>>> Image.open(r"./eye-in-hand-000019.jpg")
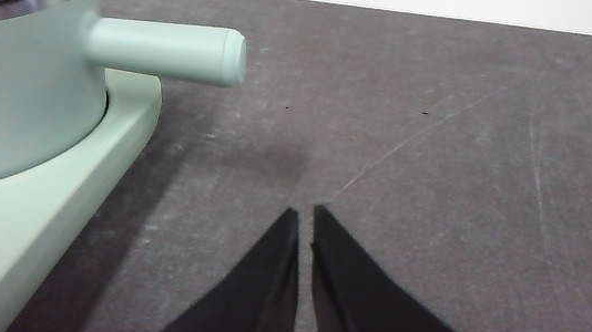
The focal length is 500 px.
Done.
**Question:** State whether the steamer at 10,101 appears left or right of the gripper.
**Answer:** Left

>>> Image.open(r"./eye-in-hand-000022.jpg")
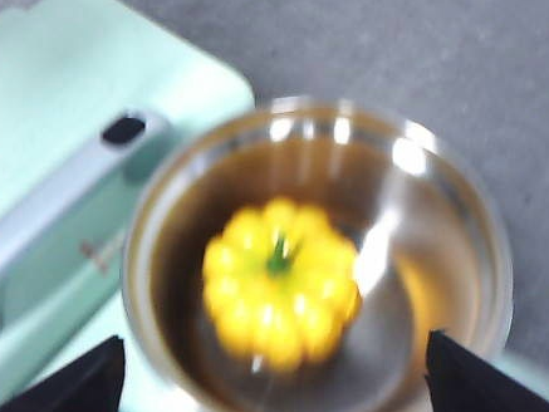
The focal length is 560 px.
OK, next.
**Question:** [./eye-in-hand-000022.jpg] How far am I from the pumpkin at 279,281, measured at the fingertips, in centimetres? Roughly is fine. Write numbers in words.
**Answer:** Fourteen centimetres

